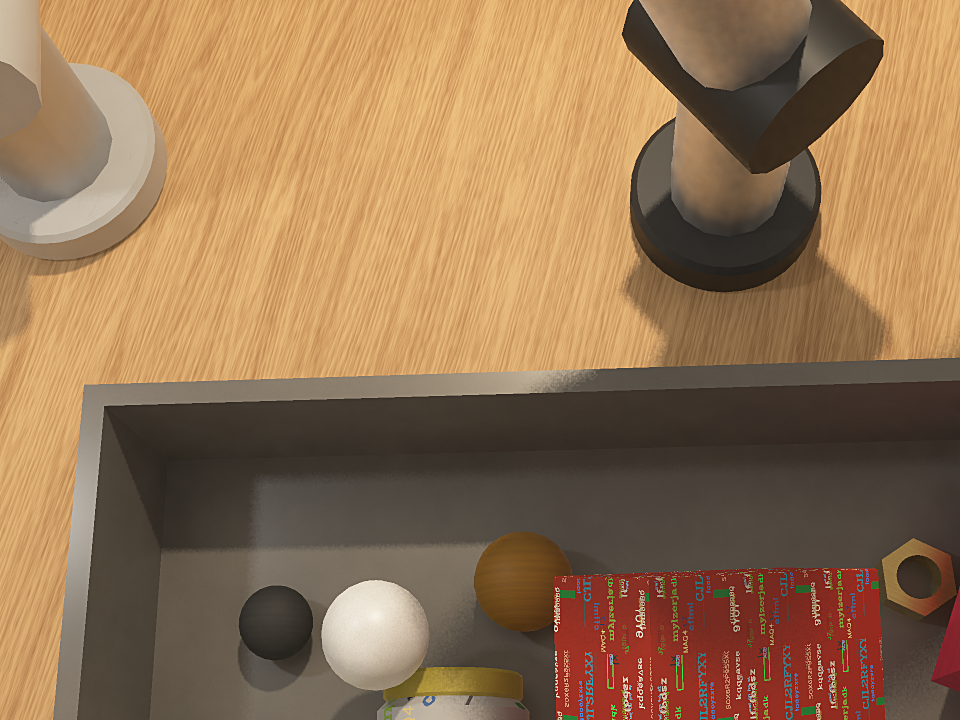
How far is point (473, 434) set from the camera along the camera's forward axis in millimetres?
822

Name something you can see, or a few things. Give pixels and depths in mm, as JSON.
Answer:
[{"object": "ball", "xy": [275, 622], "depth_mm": 794}, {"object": "jar", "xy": [456, 695], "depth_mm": 737}]

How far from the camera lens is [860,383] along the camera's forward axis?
73.2cm

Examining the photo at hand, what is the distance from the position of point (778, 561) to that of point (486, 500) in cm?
17.6

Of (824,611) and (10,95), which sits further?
(10,95)

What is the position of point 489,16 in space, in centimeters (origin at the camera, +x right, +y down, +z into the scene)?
(0.7, -23.6, 96.2)

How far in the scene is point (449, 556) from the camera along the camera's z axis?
33.08 inches

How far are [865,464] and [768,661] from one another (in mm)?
249

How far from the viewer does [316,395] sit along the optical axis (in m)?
0.76

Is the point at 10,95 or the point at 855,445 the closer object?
the point at 10,95

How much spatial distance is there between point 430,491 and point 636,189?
22.7 centimetres

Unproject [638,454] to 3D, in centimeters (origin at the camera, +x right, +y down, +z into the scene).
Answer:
(9.6, 5.7, 85.0)

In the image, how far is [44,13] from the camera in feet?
3.26

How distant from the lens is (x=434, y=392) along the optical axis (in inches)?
29.57

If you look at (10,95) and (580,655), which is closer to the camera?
(580,655)

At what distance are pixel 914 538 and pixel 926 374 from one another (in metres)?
0.13

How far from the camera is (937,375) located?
73.0 centimetres

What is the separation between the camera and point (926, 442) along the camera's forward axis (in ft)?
2.75
